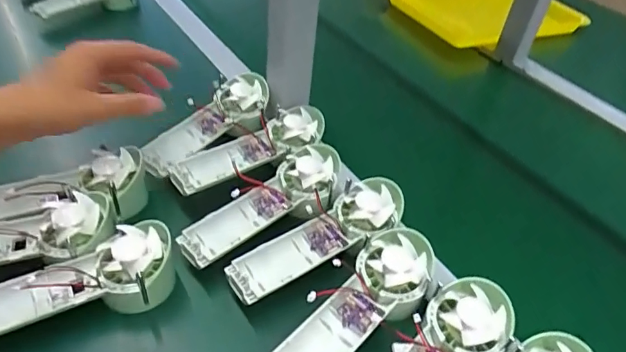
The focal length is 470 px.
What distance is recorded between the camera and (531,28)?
0.750 metres

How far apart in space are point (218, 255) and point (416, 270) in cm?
16.9

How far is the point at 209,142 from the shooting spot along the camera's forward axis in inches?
20.73

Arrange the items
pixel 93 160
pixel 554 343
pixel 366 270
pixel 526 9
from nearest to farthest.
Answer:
pixel 554 343 → pixel 366 270 → pixel 93 160 → pixel 526 9

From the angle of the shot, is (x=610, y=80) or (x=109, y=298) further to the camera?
(x=610, y=80)

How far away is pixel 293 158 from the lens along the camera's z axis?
48.8cm

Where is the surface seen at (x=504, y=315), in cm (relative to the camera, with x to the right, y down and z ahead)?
(14.8, 10.7, 36.5)

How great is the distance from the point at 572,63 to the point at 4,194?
2.742ft

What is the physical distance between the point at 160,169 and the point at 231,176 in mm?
75

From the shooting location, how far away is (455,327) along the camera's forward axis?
14.10 inches

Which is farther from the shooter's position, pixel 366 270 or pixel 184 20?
pixel 184 20

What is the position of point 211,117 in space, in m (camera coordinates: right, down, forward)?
(-0.118, -0.067, 0.546)

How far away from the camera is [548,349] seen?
357 millimetres

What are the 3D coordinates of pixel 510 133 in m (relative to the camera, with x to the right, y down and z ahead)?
(0.345, -0.074, 0.826)

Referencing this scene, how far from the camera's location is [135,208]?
45.8cm

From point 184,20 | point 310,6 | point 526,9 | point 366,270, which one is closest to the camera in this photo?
point 366,270

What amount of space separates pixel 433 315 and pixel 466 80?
0.561 meters

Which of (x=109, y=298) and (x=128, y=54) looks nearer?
(x=109, y=298)

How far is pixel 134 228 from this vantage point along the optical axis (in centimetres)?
39.9

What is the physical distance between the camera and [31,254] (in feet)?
1.291

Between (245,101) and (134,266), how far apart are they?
25.0cm

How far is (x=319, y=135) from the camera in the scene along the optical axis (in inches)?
20.68

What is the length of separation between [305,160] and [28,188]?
0.843ft
